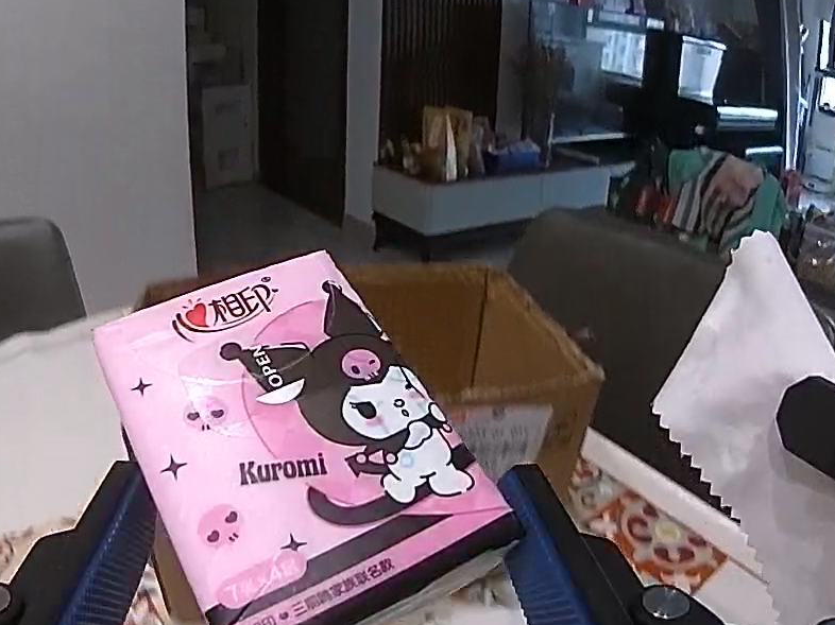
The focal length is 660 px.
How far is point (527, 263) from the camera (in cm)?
64.8
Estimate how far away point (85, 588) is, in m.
0.081
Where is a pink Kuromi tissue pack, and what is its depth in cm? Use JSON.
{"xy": [302, 436], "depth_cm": 10.3}
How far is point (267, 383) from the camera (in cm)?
11.0
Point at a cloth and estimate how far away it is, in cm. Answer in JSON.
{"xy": [748, 394], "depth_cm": 15.4}
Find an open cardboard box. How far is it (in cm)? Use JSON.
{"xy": [504, 351], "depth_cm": 41.5}
